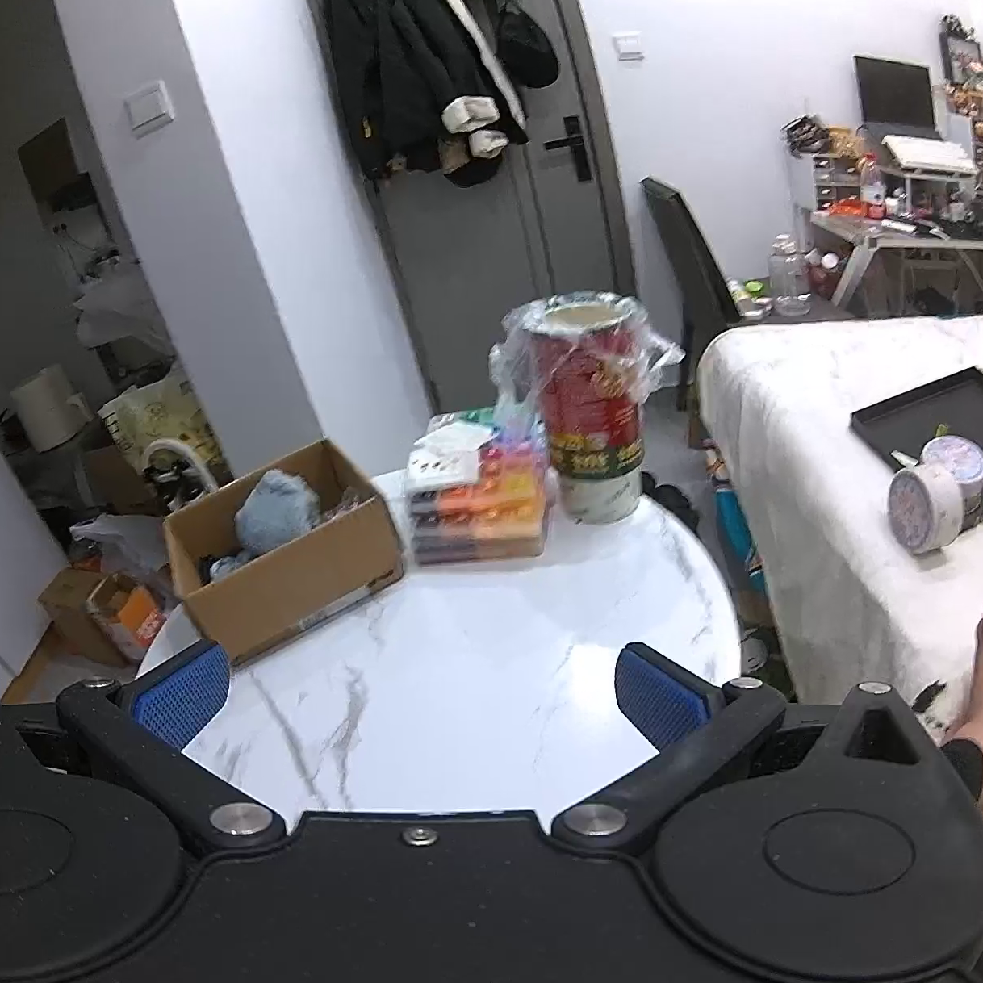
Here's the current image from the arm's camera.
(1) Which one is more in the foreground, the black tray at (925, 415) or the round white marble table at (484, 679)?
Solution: round white marble table
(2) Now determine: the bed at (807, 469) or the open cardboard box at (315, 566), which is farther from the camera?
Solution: bed
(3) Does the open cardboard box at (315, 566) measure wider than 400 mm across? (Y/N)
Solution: N
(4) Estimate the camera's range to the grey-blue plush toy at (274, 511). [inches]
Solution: 23
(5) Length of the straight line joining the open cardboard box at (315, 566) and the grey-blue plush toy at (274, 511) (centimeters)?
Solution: 9
